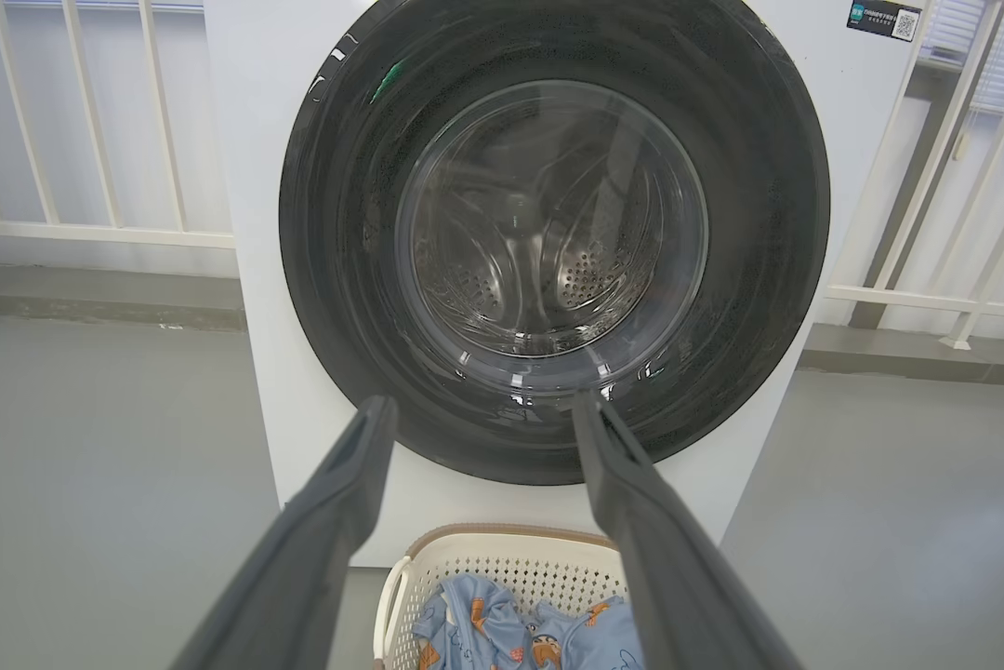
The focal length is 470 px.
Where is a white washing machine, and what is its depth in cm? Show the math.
Location: (547, 178)
Opposite edges: (243, 283), (818, 283)
Size in the image = 818 − 243 = 575 px
True size ≈ 51.1 cm
Depth = focal length × true size / size in the image = 470 × 51.1 / 575 = 41.8 cm
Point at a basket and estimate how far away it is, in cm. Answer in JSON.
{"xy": [559, 566], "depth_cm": 54.7}
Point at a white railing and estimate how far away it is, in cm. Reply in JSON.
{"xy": [50, 229], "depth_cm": 117.1}
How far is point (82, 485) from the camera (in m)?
0.71
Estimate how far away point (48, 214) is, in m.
1.16
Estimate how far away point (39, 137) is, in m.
1.10
